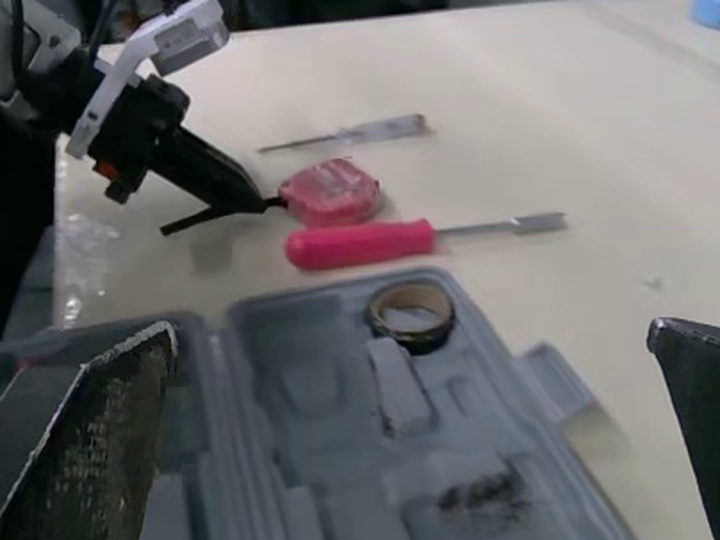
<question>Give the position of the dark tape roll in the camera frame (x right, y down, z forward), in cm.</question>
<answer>(2.9, -0.2, 35.9)</answer>
